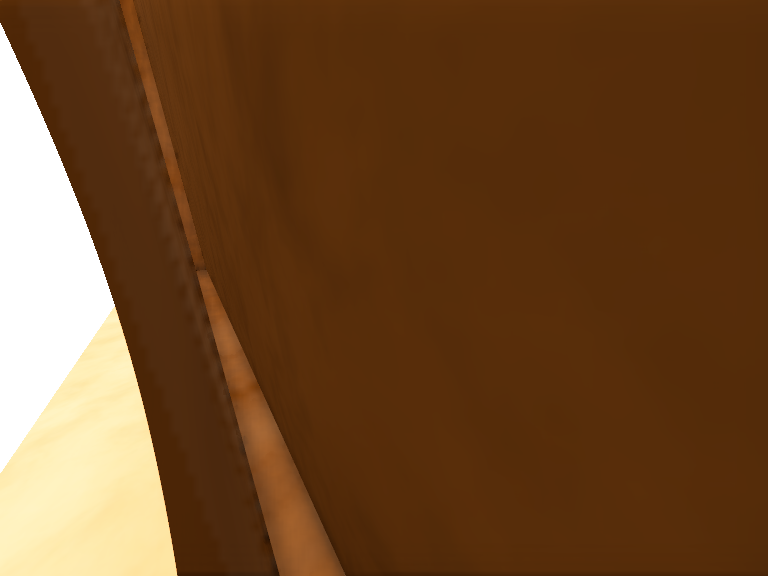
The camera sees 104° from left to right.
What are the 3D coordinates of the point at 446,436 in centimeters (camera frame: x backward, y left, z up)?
(-13.5, -2.8, -6.7)

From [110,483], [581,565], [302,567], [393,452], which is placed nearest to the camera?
[581,565]

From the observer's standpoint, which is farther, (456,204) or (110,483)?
(110,483)

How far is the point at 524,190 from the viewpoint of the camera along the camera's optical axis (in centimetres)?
7.8

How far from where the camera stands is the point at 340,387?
24.8 cm

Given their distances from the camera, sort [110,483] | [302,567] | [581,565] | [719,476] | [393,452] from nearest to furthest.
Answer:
[719,476]
[581,565]
[393,452]
[302,567]
[110,483]

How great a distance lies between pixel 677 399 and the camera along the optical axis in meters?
0.062

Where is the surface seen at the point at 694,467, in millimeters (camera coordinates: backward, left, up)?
(-62, -65, -37)

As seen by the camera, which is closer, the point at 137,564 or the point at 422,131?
the point at 422,131

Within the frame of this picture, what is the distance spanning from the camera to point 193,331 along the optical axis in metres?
0.067

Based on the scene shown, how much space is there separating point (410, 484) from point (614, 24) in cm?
20.9

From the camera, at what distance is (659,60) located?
0.173 feet

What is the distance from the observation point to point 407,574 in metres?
0.220

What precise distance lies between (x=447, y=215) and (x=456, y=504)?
134 mm

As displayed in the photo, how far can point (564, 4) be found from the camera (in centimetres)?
6.2

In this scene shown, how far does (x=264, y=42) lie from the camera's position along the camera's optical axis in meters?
0.207

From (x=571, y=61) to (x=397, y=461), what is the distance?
202mm

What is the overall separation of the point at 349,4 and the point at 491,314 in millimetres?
134

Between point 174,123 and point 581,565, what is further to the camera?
point 174,123

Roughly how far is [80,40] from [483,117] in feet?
0.271

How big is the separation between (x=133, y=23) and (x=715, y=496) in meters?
3.414

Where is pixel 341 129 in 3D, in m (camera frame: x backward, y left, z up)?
(-0.149, 0.021, 0.079)

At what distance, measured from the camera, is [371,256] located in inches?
6.04
